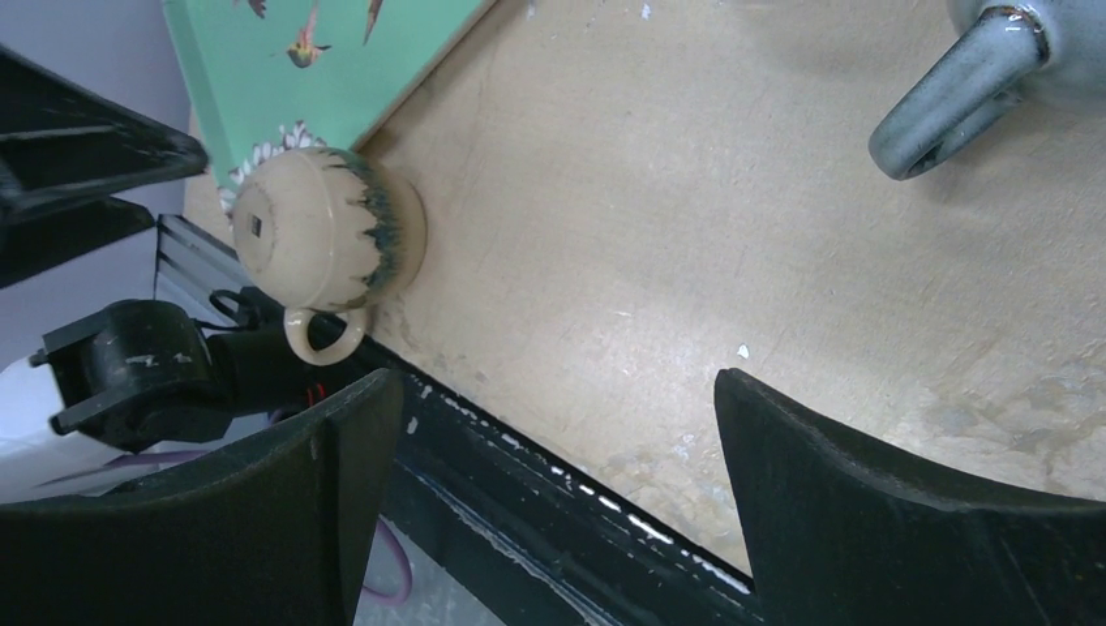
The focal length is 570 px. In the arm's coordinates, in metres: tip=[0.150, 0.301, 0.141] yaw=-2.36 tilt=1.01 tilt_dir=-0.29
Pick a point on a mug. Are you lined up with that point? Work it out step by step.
Mug: pixel (328, 218)
Where the gripper would land if lowered vertically: (735, 342)
Gap right in the picture: about -0.196 m
Gap up in the picture: about 0.062 m
Picture right, in the arm's axes = (cos(yaw), sin(yaw)) = (cos(-2.36), sin(-2.36)) = (-0.710, -0.704)
Picture up, in the arm's axes = (-sin(yaw), cos(yaw)) = (0.704, -0.710)
Move = gap right * picture right + gap up * picture up = -0.196 * (-0.710, -0.704) + 0.062 * (0.704, -0.710) = (0.183, 0.094) m
Target = tip + move = (0.150, 0.301) + (0.183, 0.094) = (0.333, 0.395) m
Length of the move = sqrt(0.183^2 + 0.094^2) = 0.206 m
Lined up (within 0.02 m)? 0.206 >= 0.02, so no
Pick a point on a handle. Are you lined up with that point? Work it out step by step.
Handle: pixel (957, 101)
Where the gripper would land if lowered vertically: (735, 342)
Gap right in the picture: about 0.083 m
Gap up in the picture: about 0.072 m
Picture right, in the arm's axes = (cos(yaw), sin(yaw)) = (cos(-2.36), sin(-2.36)) = (-0.710, -0.704)
Picture up, in the arm's axes = (-sin(yaw), cos(yaw)) = (0.704, -0.710)
Move = gap right * picture right + gap up * picture up = 0.083 * (-0.710, -0.704) + 0.072 * (0.704, -0.710) = (-0.008, -0.110) m
Target = tip + move = (0.150, 0.301) + (-0.008, -0.110) = (0.142, 0.191) m
Length of the move = sqrt((-0.008)^2 + (-0.110)^2) = 0.110 m
Lined up (within 0.02 m)? 0.110 >= 0.02, so no
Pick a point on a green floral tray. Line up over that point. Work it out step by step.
Green floral tray: pixel (301, 68)
Where the gripper would land if lowered vertically: (735, 342)
Gap right in the picture: about -0.326 m
Gap up in the picture: about 0.190 m
Picture right, in the arm's axes = (cos(yaw), sin(yaw)) = (cos(-2.36), sin(-2.36)) = (-0.710, -0.704)
Picture up, in the arm's axes = (-sin(yaw), cos(yaw)) = (0.704, -0.710)
Move = gap right * picture right + gap up * picture up = -0.326 * (-0.710, -0.704) + 0.190 * (0.704, -0.710) = (0.365, 0.095) m
Target = tip + move = (0.150, 0.301) + (0.365, 0.095) = (0.515, 0.396) m
Length of the move = sqrt(0.365^2 + 0.095^2) = 0.377 m
Lined up already (within 0.02 m)? 0.377 >= 0.02, so no
